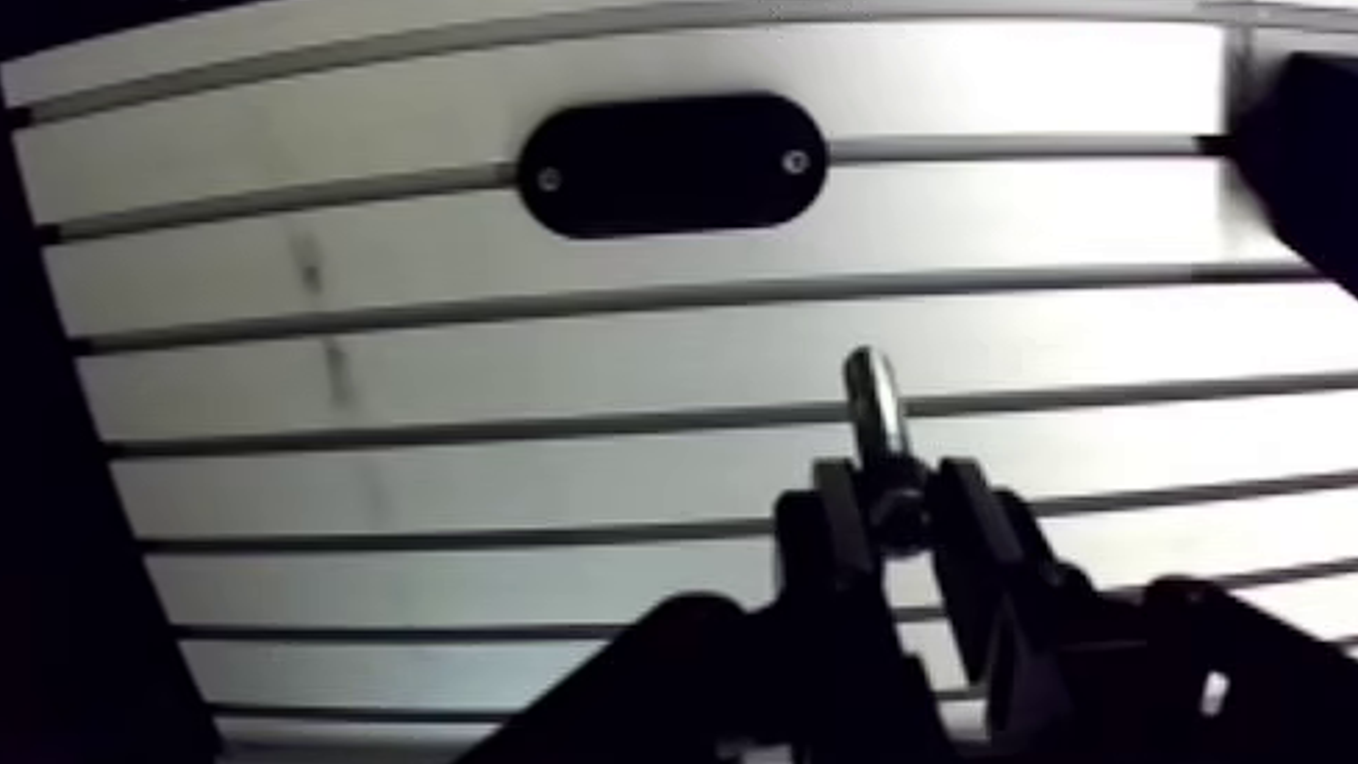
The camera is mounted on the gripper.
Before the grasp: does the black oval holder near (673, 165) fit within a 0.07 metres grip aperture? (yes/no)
yes
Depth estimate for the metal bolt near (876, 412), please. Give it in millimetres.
That's 190 millimetres.
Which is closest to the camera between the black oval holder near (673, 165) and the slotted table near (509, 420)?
The black oval holder.
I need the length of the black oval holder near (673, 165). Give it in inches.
Around 4.1 inches, longest side.
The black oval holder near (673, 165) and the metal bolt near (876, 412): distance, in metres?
I'd say 0.180 metres.
